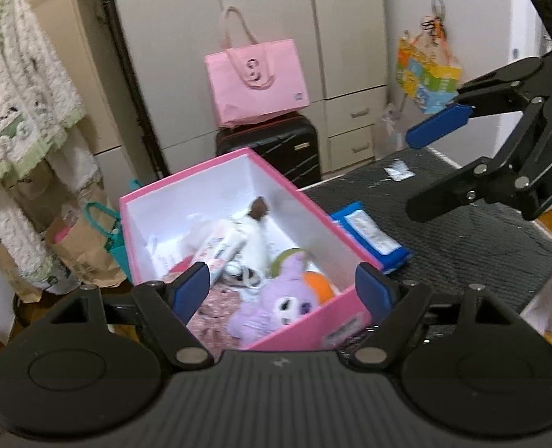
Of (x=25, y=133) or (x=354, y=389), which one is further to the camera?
(x=25, y=133)

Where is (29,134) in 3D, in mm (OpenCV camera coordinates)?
(-708, -235, 630)

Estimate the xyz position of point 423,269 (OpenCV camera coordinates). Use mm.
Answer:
(192, 63, 364)

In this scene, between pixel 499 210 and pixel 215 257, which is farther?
pixel 499 210

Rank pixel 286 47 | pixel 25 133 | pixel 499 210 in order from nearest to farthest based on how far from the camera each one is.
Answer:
1. pixel 499 210
2. pixel 25 133
3. pixel 286 47

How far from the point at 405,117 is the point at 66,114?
137.5 cm

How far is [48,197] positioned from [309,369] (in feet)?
4.671

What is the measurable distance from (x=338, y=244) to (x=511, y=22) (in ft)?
2.748

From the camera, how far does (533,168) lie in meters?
0.088

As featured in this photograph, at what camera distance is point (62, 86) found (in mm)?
757

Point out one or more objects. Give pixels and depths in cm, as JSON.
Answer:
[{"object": "blue wipes pack", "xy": [369, 236], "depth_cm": 40.1}, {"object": "small white packet", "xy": [398, 171], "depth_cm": 51.4}, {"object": "black suitcase", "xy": [276, 148], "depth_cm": 99.0}, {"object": "floral cloth", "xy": [210, 308], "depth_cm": 32.7}, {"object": "pink tote", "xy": [259, 87], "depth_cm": 93.9}, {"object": "brown ear", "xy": [258, 208], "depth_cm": 40.8}]

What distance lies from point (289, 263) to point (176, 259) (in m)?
0.196

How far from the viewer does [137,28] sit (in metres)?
0.771

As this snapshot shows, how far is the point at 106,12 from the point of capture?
0.875 metres

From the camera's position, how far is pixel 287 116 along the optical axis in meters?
1.046

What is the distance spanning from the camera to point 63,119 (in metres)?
0.802

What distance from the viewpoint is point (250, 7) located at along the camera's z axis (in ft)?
2.804

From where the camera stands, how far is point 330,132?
1299mm
